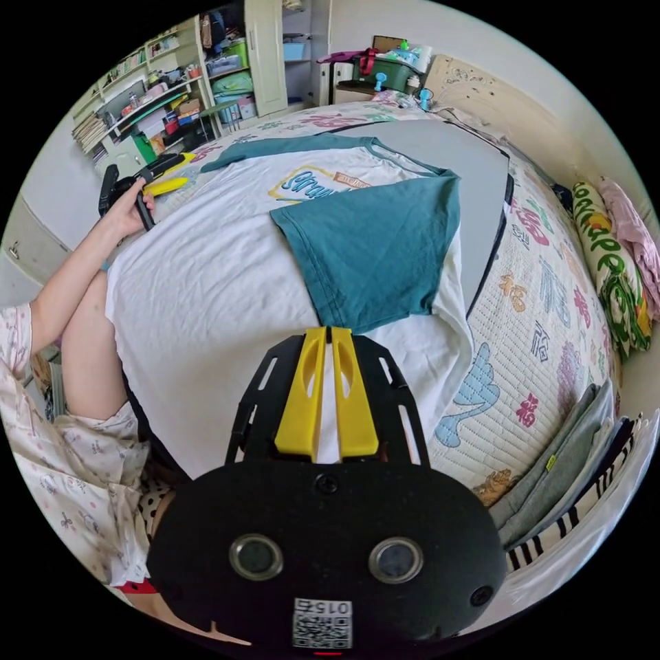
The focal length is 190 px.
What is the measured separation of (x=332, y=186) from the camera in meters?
0.334

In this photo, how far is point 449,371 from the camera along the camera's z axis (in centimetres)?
23.1

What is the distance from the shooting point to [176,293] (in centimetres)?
26.4

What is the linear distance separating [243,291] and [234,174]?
1.265ft

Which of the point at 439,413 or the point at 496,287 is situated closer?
the point at 439,413

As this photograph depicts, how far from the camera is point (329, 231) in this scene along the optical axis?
28.9 centimetres

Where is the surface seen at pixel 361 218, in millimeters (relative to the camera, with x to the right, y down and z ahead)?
(53, -207, 302)

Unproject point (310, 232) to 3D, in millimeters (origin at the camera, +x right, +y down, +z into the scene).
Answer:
(-33, -169, 285)

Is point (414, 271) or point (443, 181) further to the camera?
point (443, 181)

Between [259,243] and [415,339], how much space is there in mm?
284

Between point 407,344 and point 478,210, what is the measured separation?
0.430 meters

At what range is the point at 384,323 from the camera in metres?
0.248

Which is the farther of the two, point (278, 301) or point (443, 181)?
point (443, 181)

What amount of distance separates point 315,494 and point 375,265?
28.4 centimetres

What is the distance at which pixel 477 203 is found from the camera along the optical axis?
345mm

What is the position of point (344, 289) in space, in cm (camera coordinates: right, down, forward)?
(1.9, -6.6, 26.0)

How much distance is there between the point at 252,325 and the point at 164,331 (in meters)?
0.165

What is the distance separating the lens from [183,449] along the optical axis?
214 millimetres

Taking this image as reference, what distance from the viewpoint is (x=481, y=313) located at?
0.283 metres

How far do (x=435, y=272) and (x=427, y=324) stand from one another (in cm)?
8.6

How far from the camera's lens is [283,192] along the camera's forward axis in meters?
0.330
